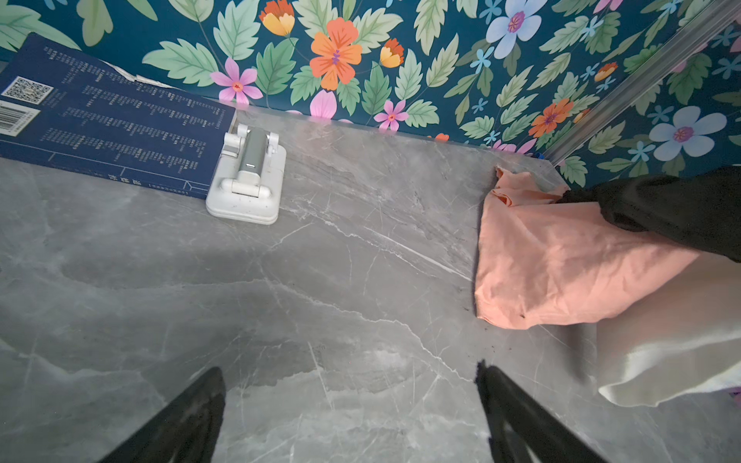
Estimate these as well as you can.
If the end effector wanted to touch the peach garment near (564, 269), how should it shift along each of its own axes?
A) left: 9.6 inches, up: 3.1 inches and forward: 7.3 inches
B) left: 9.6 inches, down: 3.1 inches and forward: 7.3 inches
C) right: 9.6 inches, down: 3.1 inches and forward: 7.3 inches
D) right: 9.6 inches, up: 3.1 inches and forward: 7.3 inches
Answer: C
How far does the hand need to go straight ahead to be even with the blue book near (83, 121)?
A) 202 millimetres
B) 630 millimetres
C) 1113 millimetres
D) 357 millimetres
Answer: A
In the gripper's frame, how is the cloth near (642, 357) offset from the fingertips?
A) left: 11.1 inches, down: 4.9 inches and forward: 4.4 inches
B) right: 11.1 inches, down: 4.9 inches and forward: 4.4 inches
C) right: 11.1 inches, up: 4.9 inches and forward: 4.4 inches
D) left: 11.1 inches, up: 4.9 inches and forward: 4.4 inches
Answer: B
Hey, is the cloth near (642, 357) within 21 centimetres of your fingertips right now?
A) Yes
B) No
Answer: B
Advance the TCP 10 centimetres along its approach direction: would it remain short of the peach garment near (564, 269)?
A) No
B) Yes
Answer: B
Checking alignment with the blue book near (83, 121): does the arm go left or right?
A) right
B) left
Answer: B
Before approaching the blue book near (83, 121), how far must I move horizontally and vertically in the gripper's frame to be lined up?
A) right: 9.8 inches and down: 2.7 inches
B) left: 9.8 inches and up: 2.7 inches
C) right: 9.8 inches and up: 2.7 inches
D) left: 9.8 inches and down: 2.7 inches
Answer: B
